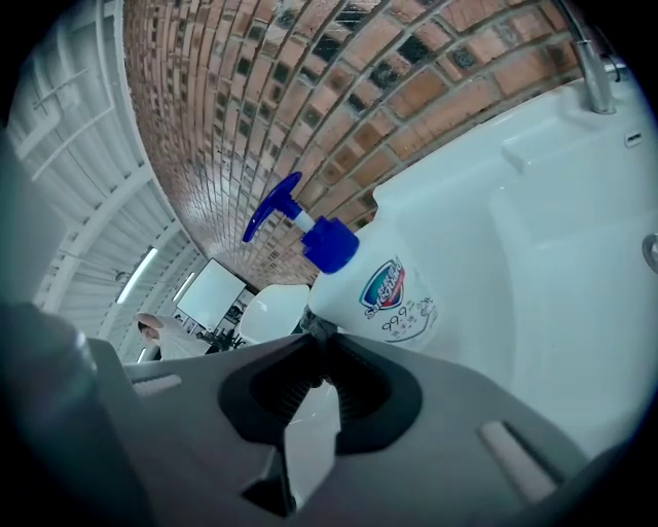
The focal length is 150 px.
Q: Tell me how far it is between the spot at pixel (217, 280) and the spot at pixel (205, 288). Measure in m.
A: 0.274 m or so.
Q: Quick one: depth of the spot at pixel (390, 180), in m?
A: Approximately 0.315 m.
Q: How far is it from the spot at pixel (234, 338) over to the spot at pixel (440, 166), in m?
A: About 4.079 m, straight-line.
Q: Which has the lower depth value, the spot at pixel (205, 288) or the spot at pixel (313, 180)?
A: I'd say the spot at pixel (313, 180).
Q: Between the spot at pixel (440, 166) and the spot at pixel (234, 338), what's closest to the camera?
A: The spot at pixel (440, 166), it seems.
